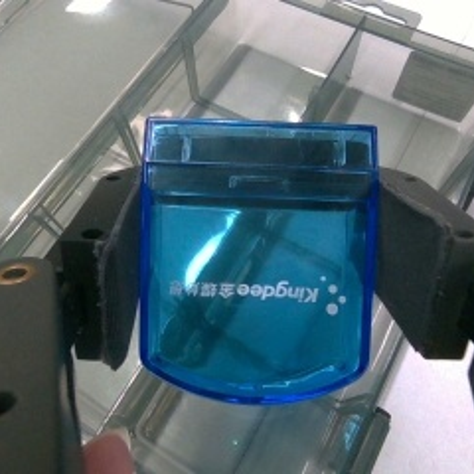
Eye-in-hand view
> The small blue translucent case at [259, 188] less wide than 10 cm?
yes
